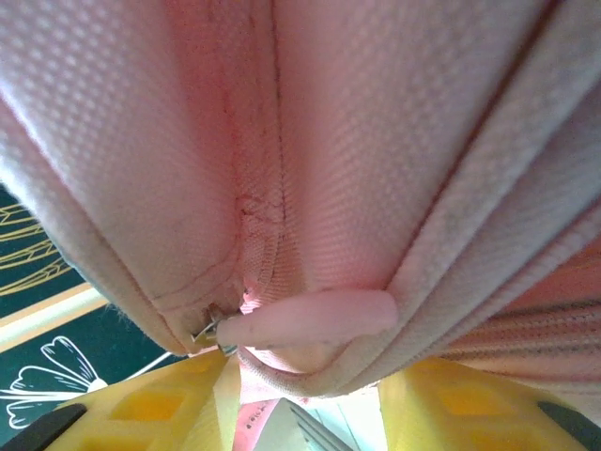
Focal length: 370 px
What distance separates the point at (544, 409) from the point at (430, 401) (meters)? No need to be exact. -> 0.02 m
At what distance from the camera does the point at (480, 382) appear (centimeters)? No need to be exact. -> 7 cm
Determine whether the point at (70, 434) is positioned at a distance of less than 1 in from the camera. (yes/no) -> No
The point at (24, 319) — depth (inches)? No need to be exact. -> 20 in
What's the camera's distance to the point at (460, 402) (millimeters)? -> 68 mm
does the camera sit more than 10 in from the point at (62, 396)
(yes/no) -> Yes
